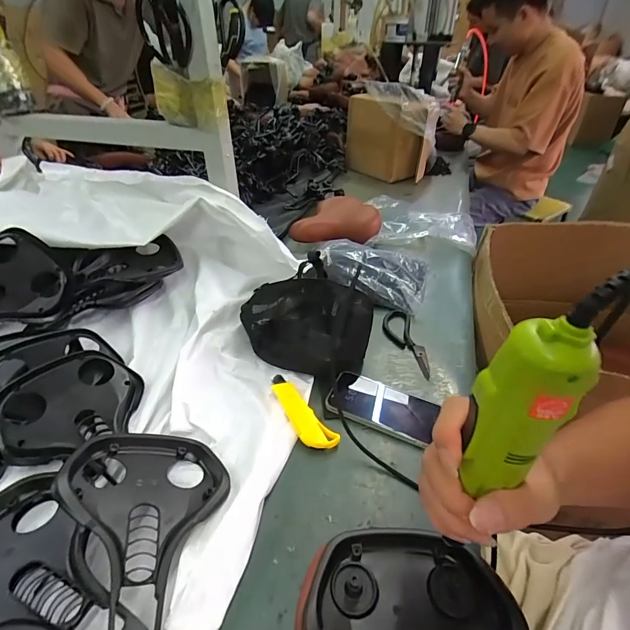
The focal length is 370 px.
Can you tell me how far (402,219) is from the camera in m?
1.04

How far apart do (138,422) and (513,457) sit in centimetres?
47.1

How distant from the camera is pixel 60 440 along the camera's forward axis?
0.46m

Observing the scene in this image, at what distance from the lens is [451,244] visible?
92.4 cm

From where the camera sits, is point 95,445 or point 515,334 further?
point 95,445

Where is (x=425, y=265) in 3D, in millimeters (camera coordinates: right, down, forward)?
(251, -112, 838)

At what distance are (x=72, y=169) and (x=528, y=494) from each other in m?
0.97

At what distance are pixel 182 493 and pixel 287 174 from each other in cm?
101.9

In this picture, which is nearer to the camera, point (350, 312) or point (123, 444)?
point (123, 444)

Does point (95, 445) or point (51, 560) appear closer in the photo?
point (51, 560)

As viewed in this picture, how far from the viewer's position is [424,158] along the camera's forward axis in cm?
128.9

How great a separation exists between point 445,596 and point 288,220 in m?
0.87

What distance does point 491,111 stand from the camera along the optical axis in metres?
1.51

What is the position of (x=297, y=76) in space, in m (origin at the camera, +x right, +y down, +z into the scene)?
(-0.116, -1.583, 2.459)

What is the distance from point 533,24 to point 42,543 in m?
1.93

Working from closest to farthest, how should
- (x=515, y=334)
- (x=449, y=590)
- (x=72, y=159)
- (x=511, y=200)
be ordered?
1. (x=515, y=334)
2. (x=449, y=590)
3. (x=72, y=159)
4. (x=511, y=200)

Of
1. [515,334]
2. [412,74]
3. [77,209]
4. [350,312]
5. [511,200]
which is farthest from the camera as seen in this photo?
[412,74]

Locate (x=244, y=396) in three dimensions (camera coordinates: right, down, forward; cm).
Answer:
(-10.6, 12.3, 56.0)

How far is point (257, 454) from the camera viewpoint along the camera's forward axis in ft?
1.60

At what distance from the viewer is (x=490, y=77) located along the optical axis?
6.106ft

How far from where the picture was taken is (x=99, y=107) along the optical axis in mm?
1439

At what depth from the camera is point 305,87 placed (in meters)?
2.37

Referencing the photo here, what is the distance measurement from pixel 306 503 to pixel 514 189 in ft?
5.01
